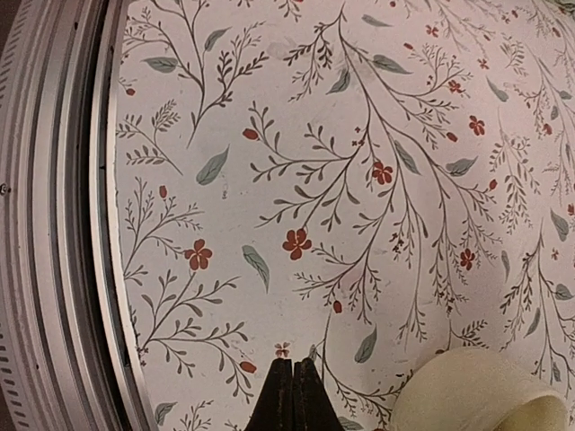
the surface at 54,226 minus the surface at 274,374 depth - 10.8 cm
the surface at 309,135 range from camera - 19.9 cm
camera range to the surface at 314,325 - 18.5 cm
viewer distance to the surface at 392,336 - 18.4 cm
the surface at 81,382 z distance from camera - 17.4 cm
